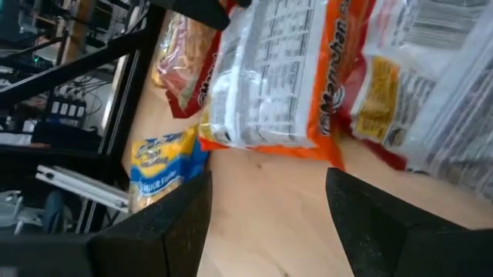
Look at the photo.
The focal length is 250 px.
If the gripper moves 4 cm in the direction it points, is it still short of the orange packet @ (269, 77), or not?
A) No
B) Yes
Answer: B)
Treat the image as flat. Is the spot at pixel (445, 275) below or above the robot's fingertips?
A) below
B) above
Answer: A)
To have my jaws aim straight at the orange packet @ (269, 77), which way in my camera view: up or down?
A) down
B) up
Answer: B)
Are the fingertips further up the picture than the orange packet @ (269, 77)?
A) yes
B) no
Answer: B)
